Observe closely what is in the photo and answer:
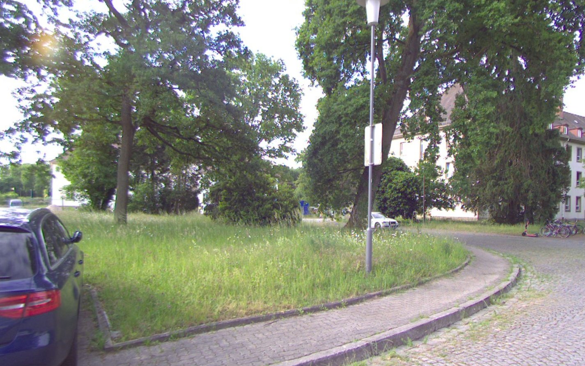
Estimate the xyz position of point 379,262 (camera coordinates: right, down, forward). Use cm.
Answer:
(177, 156, 805)

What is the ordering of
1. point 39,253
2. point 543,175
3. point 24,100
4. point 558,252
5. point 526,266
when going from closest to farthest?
point 39,253, point 526,266, point 558,252, point 24,100, point 543,175

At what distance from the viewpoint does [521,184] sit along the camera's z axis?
31548mm

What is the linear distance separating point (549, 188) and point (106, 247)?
110ft

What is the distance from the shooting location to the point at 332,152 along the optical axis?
1841 cm

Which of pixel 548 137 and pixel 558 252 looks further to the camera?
pixel 548 137

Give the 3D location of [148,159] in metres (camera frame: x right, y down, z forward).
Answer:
(-15.83, -2.45, 46.11)

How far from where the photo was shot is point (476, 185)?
34.9 metres

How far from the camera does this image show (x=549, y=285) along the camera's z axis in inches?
308

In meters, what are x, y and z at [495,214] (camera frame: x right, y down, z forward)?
(18.73, 2.81, 36.06)

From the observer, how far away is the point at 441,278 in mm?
8164

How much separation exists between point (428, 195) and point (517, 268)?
98.5ft

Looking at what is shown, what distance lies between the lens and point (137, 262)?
7037mm

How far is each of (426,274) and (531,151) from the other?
2893cm

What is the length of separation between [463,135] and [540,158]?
21417mm

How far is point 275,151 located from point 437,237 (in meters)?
37.9

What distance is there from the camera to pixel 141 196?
42.0 metres

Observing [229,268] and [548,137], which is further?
[548,137]

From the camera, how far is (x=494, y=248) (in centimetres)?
1482

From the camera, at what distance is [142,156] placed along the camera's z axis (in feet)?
145

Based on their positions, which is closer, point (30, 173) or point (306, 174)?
point (30, 173)

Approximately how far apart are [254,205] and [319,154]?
626cm

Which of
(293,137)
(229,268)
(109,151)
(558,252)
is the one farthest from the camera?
(109,151)
